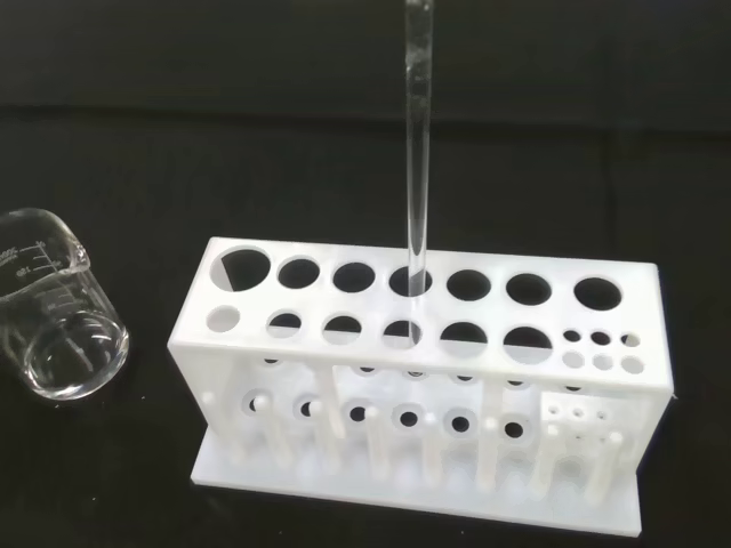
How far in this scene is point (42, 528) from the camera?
0.37 metres

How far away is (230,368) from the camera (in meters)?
0.40

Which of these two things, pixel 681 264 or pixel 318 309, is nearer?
pixel 318 309

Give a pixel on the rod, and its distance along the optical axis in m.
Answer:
[419, 147], 0.257 m

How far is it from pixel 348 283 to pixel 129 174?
0.893 ft

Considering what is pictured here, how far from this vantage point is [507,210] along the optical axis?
1.616ft

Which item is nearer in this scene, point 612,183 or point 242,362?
point 242,362

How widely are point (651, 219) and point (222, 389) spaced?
30.5 cm

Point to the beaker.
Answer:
(57, 331)

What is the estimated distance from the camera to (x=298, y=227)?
498 mm

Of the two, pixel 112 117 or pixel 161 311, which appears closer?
pixel 161 311

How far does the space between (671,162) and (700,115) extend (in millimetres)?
63

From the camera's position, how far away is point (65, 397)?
0.42 metres

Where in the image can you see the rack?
(433, 365)

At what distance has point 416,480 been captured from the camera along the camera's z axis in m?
0.36

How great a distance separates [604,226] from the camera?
18.72 inches

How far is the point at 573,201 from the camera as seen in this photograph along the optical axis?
493 millimetres

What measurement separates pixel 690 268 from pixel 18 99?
568 mm

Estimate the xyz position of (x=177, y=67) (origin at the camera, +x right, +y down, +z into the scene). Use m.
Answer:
(-0.174, -0.189, 0.641)

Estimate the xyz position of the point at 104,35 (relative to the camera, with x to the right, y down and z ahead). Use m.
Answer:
(-0.258, -0.233, 0.687)
